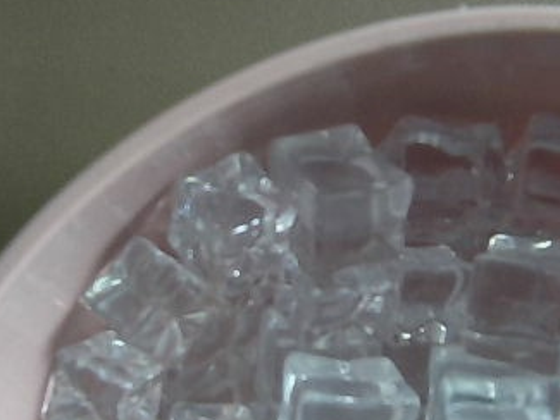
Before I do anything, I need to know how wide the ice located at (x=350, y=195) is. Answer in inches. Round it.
1 inch
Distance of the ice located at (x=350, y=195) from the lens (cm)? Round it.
16 centimetres
